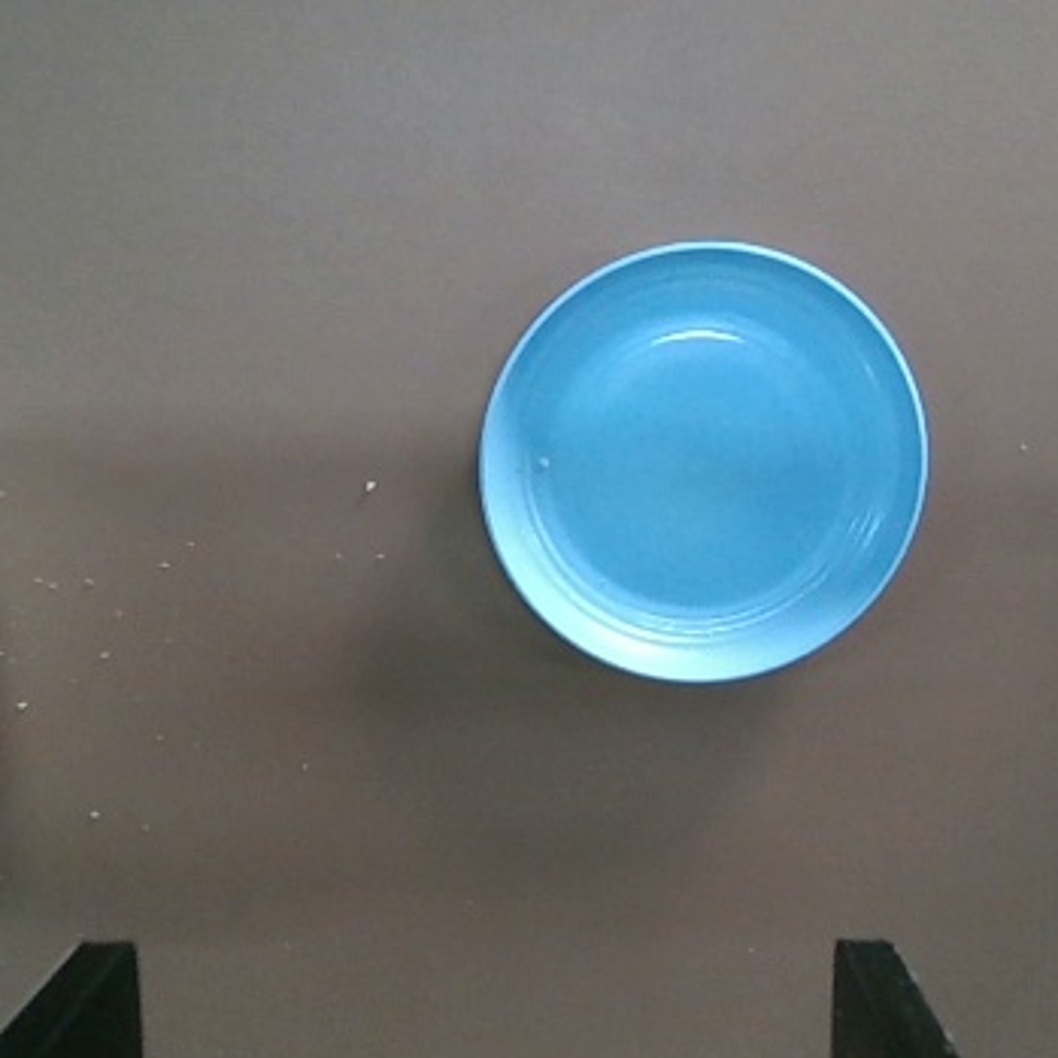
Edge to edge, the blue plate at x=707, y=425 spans 19.7 centimetres.
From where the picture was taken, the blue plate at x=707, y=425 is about 53.1 centimetres away.
